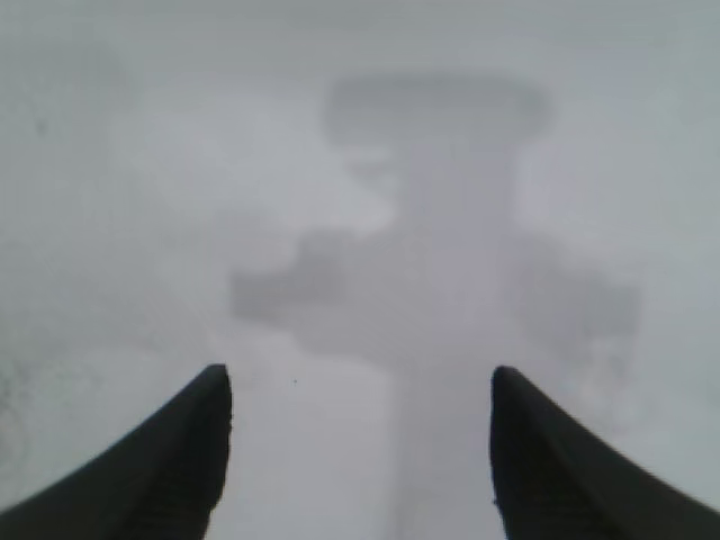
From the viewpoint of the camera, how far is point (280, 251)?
27.0 centimetres

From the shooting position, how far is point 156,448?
8.7 cm

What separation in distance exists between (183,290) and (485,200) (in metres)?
0.147

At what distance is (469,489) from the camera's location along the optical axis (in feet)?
0.900

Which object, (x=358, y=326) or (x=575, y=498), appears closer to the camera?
(x=575, y=498)

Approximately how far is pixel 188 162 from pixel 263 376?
0.107 meters

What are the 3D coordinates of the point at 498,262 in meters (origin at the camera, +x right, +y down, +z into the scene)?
(0.061, 0.002, 0.261)

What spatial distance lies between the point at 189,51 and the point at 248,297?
0.380 ft

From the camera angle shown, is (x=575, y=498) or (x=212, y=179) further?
(x=212, y=179)

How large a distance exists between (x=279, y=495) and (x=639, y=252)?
0.664 feet

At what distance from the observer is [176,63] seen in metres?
0.266

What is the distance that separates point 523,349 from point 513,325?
1.2 centimetres

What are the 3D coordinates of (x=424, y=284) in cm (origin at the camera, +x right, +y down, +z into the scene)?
(2.8, 1.2, 26.5)

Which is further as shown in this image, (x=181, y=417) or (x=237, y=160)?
(x=237, y=160)

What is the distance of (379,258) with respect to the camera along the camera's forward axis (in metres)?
0.266

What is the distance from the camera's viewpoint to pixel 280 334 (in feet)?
0.900

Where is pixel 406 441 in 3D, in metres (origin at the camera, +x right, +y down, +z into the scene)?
(0.020, 0.087, 0.274)

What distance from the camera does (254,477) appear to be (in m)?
0.283

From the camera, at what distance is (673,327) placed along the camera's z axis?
25.8cm

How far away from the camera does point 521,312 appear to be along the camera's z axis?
0.263m

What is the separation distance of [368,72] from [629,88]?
0.112 m
